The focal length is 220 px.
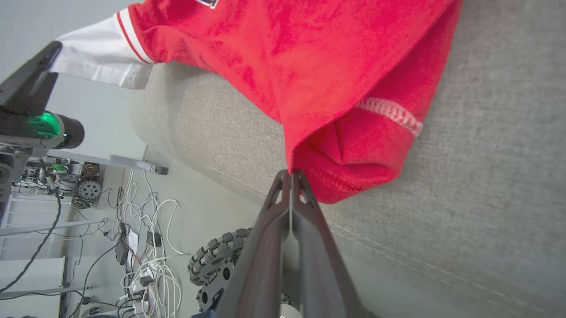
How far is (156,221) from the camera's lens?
104.0cm

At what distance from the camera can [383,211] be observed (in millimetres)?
103

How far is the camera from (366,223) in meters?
0.110

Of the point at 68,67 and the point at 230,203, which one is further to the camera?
the point at 230,203

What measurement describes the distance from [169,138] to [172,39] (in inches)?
5.65

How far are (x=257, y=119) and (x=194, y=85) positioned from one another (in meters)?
0.110

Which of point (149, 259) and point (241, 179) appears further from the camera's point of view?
point (149, 259)

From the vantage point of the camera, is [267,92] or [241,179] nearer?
[267,92]

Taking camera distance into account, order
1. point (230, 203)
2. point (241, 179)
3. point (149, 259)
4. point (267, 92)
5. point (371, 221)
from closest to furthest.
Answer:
point (371, 221), point (267, 92), point (241, 179), point (230, 203), point (149, 259)

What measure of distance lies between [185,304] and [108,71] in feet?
2.729

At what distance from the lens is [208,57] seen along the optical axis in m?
0.177

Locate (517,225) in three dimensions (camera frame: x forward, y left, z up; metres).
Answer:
(0.069, -0.078, -0.022)

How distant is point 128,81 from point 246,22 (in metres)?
0.159

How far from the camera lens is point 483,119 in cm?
7.9

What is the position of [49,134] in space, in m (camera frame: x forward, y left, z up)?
(0.227, 0.257, 0.026)

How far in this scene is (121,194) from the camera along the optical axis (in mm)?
1463

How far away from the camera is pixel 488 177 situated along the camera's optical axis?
77 mm

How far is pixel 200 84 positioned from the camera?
0.224 metres

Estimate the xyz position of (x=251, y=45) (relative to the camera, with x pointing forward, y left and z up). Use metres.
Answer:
(0.161, 0.023, 0.085)

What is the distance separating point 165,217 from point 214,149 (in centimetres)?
96.7

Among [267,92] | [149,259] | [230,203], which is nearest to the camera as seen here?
[267,92]

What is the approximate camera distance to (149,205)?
3.713ft

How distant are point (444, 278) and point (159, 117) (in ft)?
1.178
